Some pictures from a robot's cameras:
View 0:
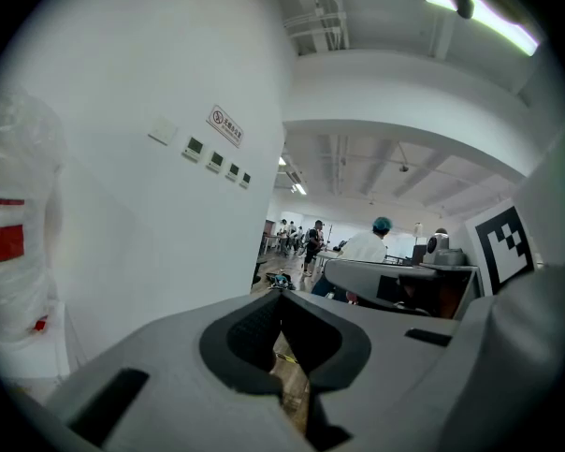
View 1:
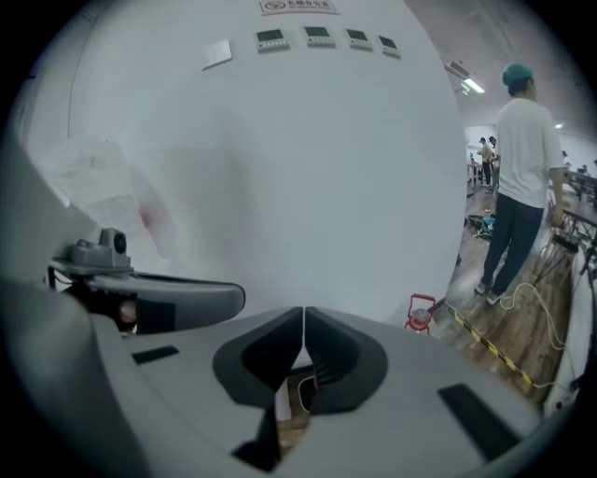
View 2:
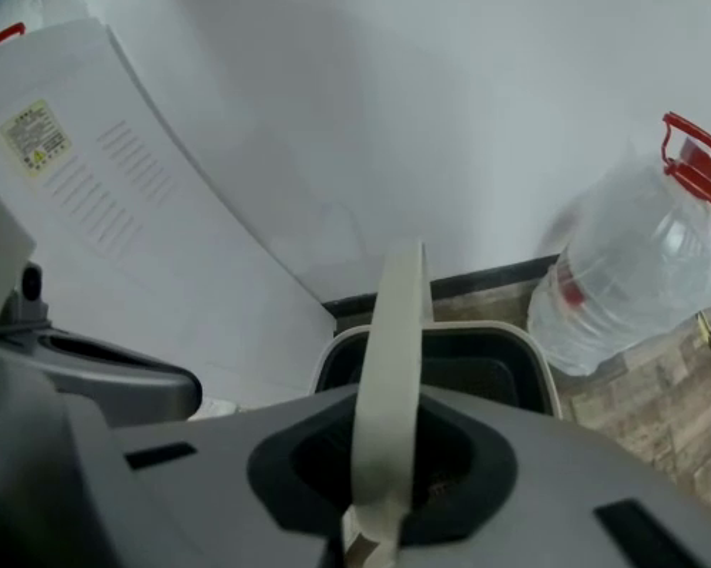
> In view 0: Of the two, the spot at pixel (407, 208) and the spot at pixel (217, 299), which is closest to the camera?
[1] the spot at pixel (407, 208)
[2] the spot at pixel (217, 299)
2
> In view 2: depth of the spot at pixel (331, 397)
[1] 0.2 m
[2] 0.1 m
2
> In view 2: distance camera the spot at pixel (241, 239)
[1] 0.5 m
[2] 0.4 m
2
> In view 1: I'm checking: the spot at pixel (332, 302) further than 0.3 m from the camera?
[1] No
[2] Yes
2
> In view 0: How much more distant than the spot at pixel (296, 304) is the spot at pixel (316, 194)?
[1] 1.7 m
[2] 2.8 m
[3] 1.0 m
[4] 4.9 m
4
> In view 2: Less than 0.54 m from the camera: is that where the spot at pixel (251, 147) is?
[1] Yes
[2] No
1
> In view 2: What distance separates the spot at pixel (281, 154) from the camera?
0.3 m.
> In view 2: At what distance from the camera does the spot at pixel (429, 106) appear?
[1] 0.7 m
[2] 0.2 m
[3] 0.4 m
2
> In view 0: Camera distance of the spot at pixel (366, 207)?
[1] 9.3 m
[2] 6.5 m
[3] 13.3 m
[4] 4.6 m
4
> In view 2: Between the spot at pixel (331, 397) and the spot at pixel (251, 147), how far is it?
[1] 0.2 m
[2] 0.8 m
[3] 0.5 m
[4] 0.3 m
4
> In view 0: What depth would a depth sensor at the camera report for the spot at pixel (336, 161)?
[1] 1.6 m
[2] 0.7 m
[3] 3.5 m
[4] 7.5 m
3
